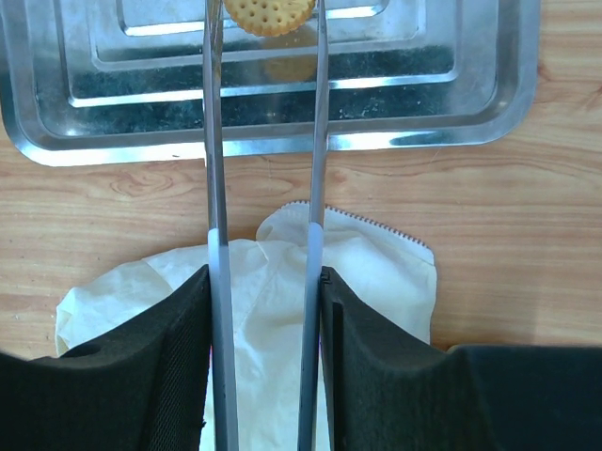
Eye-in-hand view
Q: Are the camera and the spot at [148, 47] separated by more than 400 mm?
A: No
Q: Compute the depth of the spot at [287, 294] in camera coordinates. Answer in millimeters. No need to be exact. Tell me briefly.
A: About 221 mm.
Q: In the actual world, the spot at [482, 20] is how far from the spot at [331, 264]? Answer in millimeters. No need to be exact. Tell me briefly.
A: Straight line: 178 mm.
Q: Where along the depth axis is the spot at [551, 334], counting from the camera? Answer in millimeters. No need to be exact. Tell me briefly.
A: The camera is 279 mm from the spot at [551, 334].
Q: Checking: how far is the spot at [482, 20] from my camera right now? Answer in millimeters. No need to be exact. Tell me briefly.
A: 253 mm.
